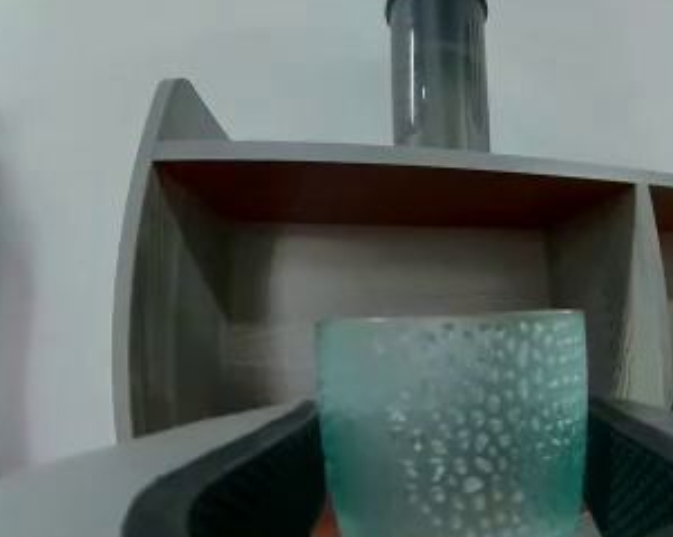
- farther one between the spot at pixel x=528, y=289 and the green dimpled cup located at x=457, y=488: the spot at pixel x=528, y=289
- distant one of the spot at pixel x=296, y=229, the spot at pixel x=367, y=412: the spot at pixel x=296, y=229
- the spot at pixel x=390, y=334 depth (from camera): 65 mm
- range to the spot at pixel x=336, y=455: 77 mm
- the spot at pixel x=222, y=309 depth: 287 mm
- the green dimpled cup located at x=457, y=488 ↔ the spot at pixel x=296, y=229 distance: 264 mm
- the spot at pixel x=253, y=115 distance from viewpoint: 329 mm
